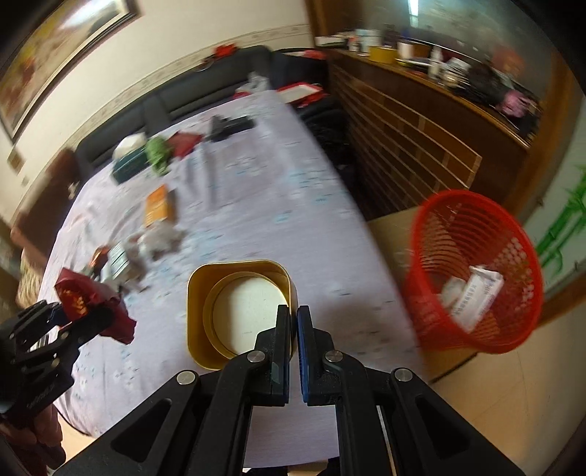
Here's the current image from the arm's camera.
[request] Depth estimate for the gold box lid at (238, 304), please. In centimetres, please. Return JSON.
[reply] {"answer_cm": 14}
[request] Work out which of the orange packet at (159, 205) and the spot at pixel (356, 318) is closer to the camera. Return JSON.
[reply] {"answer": "spot at pixel (356, 318)"}
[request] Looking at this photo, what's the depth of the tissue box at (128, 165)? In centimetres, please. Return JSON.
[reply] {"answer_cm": 47}
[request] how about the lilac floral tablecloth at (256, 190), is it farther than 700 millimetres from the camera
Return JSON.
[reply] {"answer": false}
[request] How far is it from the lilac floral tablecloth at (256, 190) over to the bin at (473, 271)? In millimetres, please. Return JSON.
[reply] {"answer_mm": 368}
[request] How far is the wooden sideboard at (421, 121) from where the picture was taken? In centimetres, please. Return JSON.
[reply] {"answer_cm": 47}
